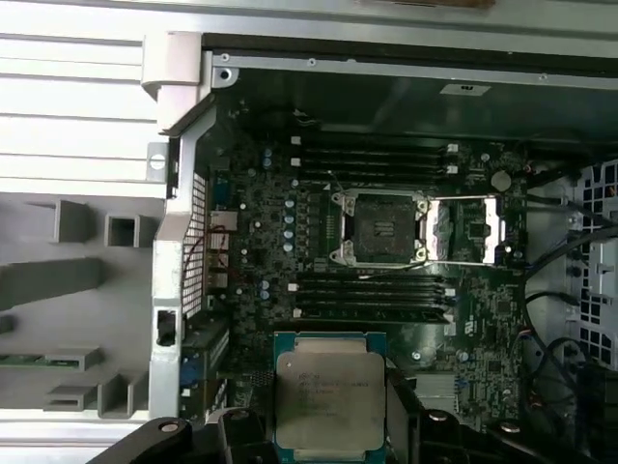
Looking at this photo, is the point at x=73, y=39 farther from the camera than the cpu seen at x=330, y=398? Yes
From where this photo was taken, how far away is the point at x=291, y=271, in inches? 14.4 in
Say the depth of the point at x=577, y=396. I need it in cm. 33.6 cm
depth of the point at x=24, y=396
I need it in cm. 36.6 cm
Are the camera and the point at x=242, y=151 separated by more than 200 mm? Yes
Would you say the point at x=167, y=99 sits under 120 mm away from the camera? No
